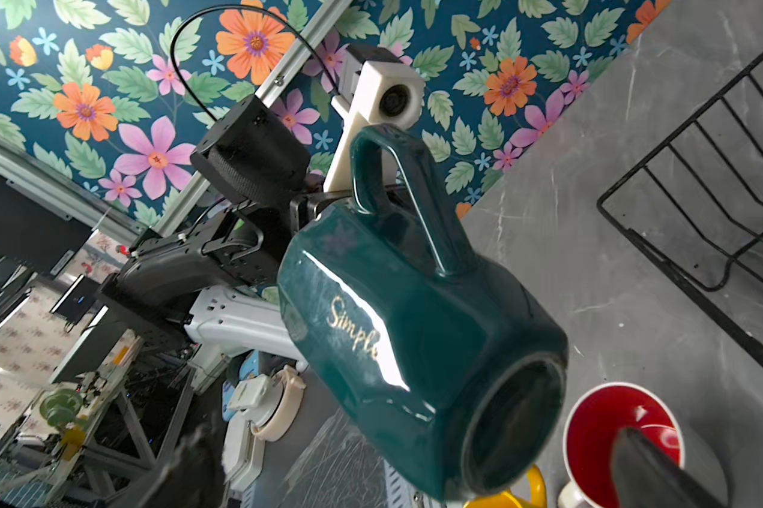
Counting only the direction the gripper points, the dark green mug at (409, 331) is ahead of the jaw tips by 1.4 inches.
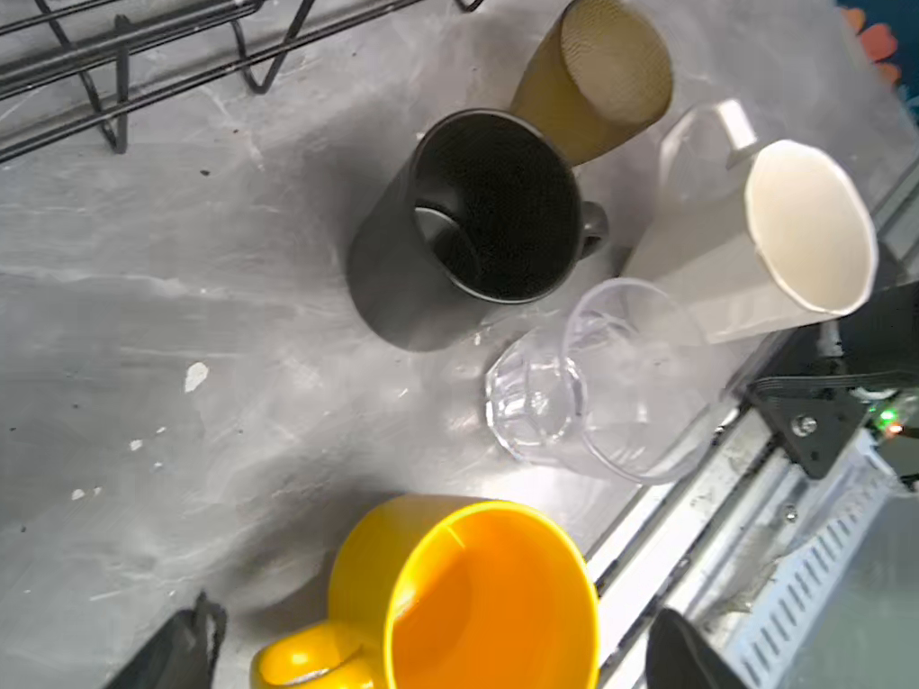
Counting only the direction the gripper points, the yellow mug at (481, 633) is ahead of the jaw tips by 4.7 inches.
